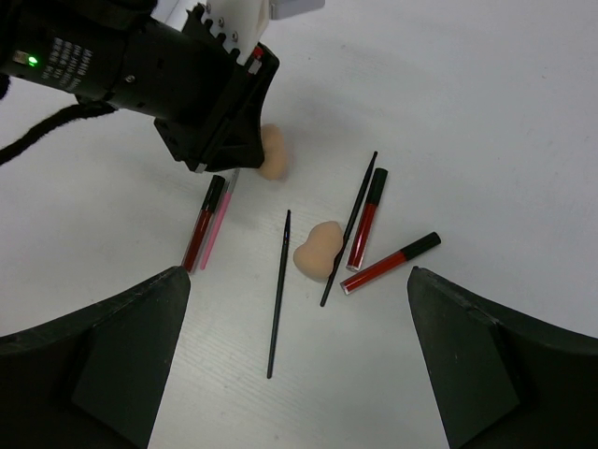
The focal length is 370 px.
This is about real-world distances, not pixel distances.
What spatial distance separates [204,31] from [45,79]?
0.102 m

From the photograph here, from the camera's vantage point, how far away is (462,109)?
14.69 inches

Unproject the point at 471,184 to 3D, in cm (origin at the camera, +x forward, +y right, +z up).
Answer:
(35.8, 17.2, 3.7)

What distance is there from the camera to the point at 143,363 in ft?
0.353

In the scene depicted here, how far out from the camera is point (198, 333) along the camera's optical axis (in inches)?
13.84

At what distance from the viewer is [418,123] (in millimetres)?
374

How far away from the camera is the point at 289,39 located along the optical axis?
40.3 cm

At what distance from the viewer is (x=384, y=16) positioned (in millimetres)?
400

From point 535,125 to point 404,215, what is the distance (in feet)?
0.533

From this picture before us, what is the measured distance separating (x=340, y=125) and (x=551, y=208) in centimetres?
21.9

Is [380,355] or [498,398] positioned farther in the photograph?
[380,355]

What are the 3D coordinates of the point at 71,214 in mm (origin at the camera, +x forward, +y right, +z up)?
(384, -236, 9)

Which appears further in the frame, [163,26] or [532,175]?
[532,175]

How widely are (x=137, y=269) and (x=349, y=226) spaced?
8.48 inches

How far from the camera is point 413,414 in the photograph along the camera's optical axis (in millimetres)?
324

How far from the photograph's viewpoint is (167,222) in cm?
37.4

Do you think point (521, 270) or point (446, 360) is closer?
point (446, 360)

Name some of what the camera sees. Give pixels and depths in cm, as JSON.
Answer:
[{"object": "pink stick", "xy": [220, 220], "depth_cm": 37.0}]
